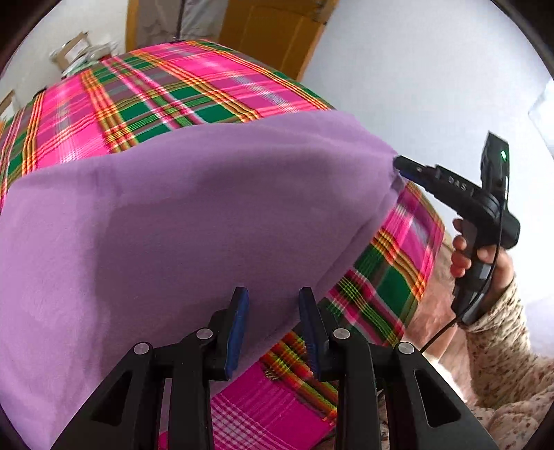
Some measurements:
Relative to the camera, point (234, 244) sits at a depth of 5.6 in.
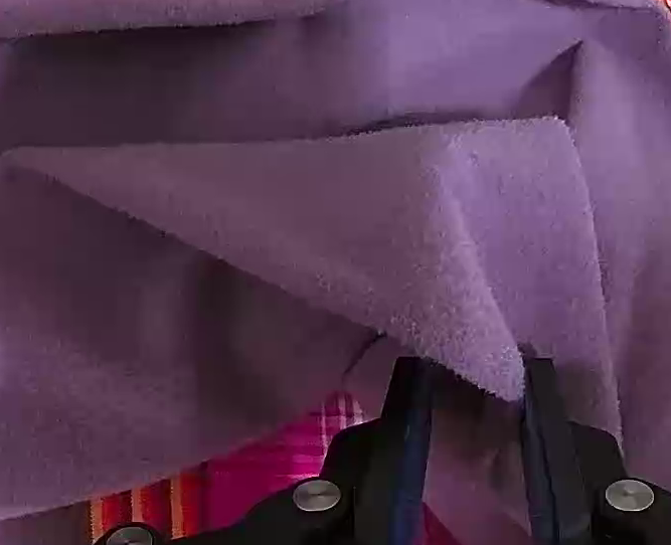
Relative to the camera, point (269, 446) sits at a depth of 6.2 in.
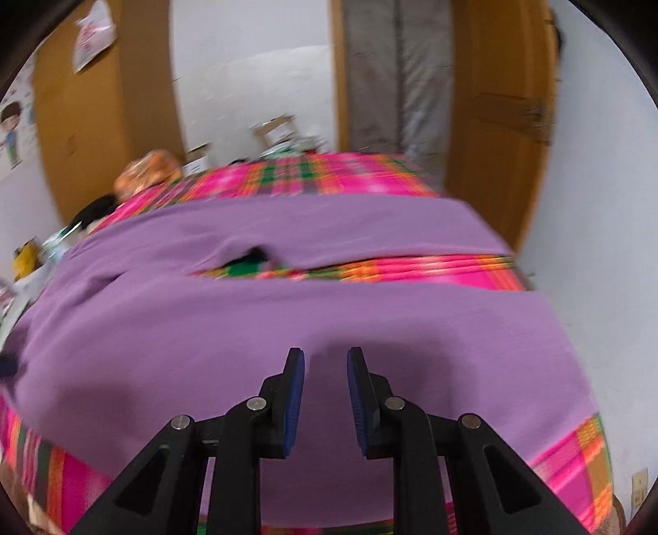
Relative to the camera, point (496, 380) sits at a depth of 5.1 in.
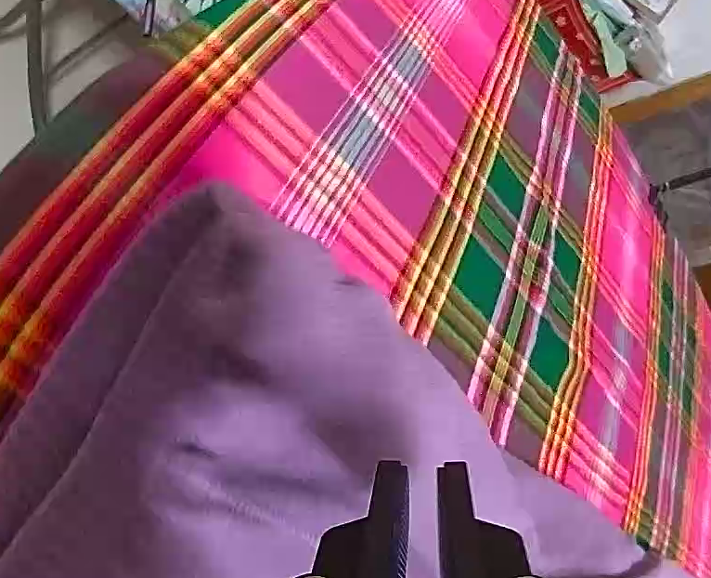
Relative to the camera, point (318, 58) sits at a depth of 10.7 in.
